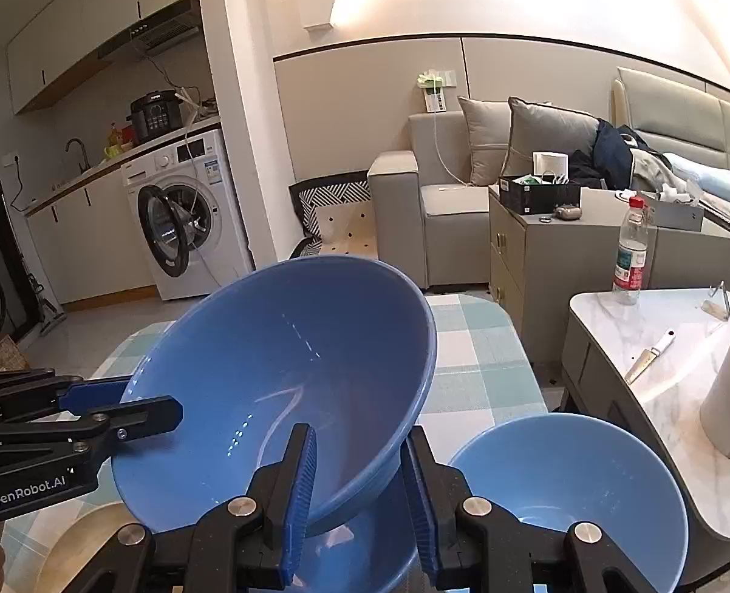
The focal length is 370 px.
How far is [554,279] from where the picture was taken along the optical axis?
768mm

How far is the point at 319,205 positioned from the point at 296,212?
0.145m

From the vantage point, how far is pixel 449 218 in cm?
134.0

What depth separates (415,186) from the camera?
1302 mm

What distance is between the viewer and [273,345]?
0.215 metres

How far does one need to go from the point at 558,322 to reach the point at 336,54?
5.805 feet

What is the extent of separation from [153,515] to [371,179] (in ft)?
4.271

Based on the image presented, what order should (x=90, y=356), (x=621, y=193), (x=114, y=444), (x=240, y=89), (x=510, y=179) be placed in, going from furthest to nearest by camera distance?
1. (x=90, y=356)
2. (x=240, y=89)
3. (x=621, y=193)
4. (x=510, y=179)
5. (x=114, y=444)

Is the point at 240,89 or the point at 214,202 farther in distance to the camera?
the point at 214,202

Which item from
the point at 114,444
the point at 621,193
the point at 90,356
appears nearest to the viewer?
the point at 114,444

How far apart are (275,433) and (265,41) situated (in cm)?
214.7

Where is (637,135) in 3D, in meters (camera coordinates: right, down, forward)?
(1.394, -0.893, 1.408)

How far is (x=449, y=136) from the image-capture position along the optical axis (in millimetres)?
1739

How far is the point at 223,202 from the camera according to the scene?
1.611 m

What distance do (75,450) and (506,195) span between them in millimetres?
915

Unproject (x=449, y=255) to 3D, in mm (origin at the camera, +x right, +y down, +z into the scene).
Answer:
(325, -162, 1417)

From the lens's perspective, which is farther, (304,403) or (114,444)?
(304,403)

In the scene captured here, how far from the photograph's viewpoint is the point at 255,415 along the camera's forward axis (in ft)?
0.662

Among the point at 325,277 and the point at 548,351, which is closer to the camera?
the point at 325,277

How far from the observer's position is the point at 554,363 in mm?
868

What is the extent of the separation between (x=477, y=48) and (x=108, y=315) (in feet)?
8.698

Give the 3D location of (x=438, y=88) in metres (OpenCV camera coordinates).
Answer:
(0.384, -1.100, 1.709)

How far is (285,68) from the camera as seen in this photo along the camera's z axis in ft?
5.851
